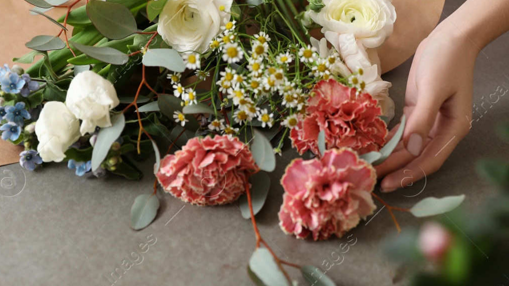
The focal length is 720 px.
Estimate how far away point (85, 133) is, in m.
0.480
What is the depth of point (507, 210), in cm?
30.0
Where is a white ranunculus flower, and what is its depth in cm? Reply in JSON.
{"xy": [357, 14], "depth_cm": 53.4}
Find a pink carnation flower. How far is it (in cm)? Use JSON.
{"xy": [207, 170], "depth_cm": 44.8}
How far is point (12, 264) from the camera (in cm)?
43.2
